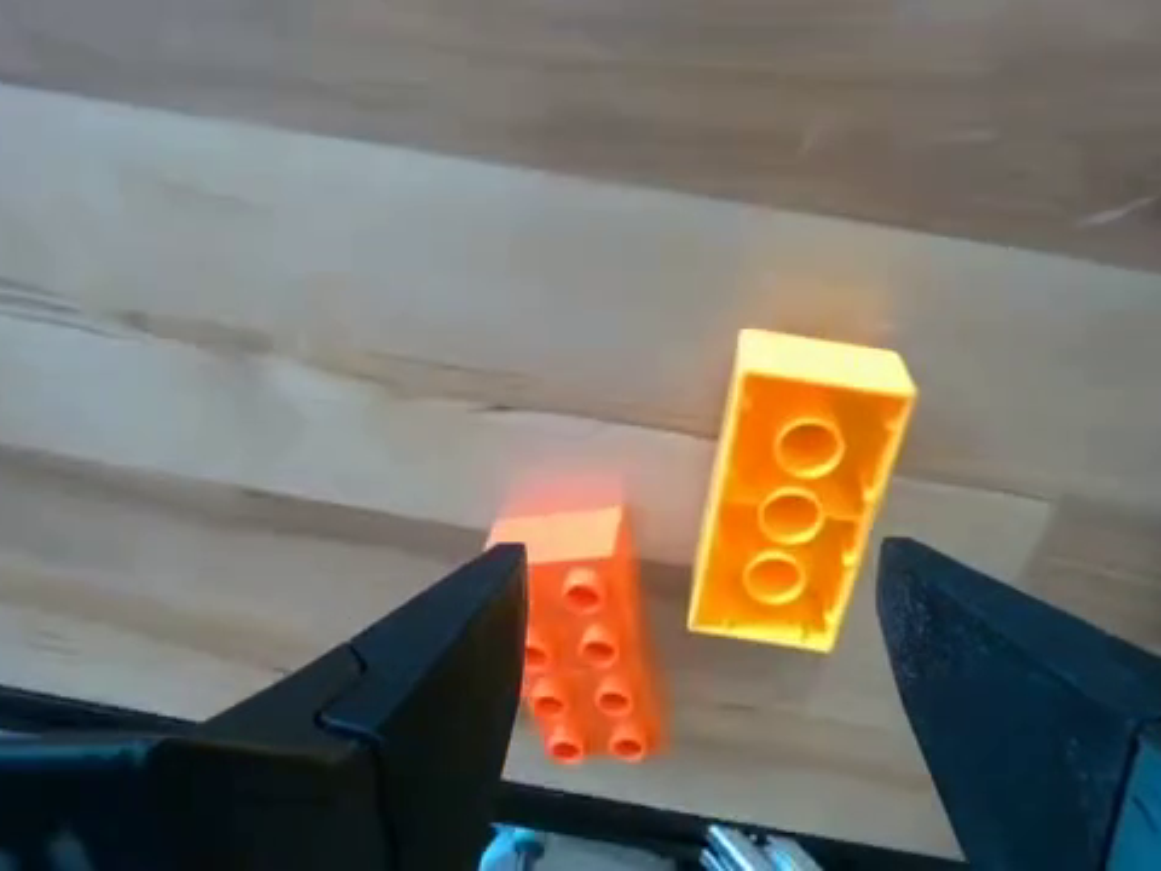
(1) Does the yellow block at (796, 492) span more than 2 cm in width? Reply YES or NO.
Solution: YES
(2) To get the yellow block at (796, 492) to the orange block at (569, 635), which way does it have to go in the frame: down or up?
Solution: Down
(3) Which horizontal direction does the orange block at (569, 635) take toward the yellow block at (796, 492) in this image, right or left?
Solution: Right
